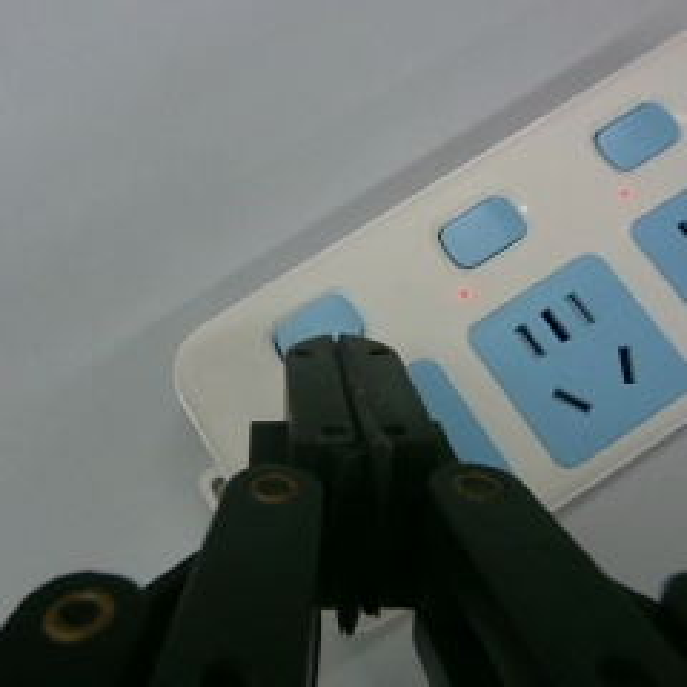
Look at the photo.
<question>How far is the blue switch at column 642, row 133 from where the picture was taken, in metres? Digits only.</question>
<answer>0.138</answer>
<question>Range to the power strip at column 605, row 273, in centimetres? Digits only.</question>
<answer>13.0</answer>
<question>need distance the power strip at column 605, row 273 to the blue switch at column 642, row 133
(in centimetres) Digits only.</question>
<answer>3.5</answer>
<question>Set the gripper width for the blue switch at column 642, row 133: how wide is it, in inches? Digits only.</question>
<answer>0.4</answer>
